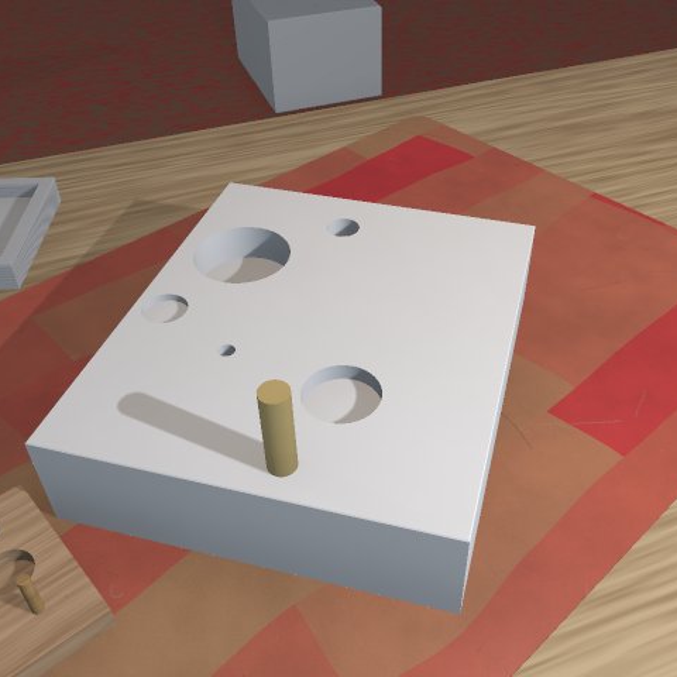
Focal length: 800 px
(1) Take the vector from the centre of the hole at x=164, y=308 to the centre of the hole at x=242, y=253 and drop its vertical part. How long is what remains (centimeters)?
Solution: 5.5 cm
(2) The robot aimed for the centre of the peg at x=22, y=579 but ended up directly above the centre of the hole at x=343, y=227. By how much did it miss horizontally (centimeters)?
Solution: 23.4 cm
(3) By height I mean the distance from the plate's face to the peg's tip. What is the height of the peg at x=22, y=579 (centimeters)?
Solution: 2.0 cm
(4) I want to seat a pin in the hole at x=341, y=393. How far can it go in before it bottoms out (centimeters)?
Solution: 0.8 cm
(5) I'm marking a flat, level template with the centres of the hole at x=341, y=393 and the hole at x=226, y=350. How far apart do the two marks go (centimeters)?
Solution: 6.0 cm
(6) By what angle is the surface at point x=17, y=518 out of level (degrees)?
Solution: 0 degrees
